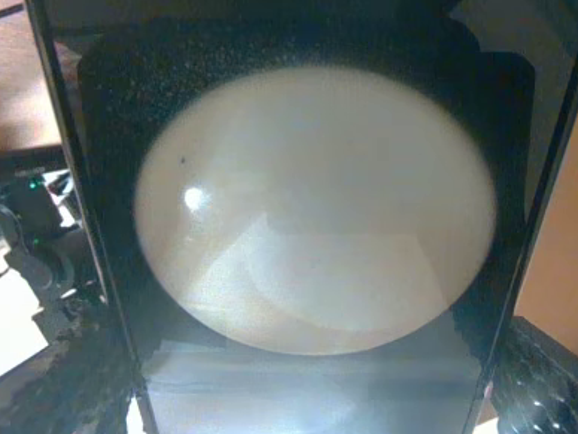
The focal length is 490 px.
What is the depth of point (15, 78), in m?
0.384
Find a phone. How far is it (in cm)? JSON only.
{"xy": [318, 55], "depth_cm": 6.5}
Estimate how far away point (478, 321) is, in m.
0.087
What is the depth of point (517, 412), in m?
0.086
